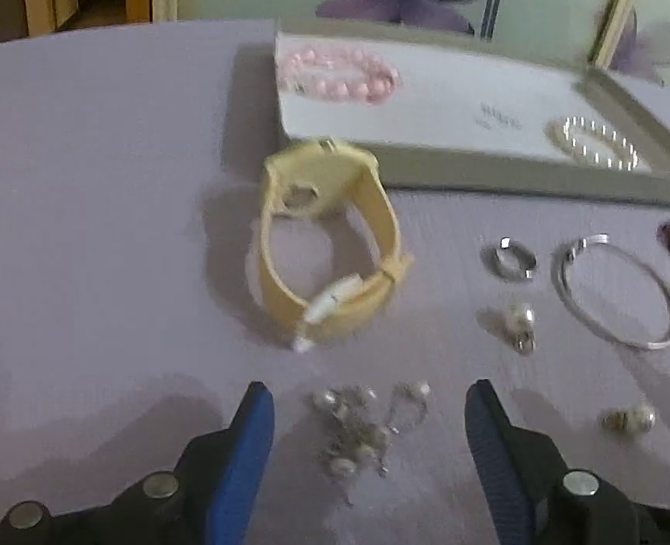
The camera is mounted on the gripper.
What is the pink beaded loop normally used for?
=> Wearing on the wrist as jewelry
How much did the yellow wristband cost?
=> The photo doesn't show its price, so I can't tell.
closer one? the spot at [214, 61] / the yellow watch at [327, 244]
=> yellow watch at [327, 244]
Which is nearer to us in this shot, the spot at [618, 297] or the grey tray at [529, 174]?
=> spot at [618, 297]
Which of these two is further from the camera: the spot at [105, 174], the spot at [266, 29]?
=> spot at [266, 29]
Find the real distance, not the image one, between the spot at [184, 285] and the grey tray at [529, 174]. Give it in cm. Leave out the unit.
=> 17.6
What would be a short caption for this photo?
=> Gripper above assorted jewelry on a table
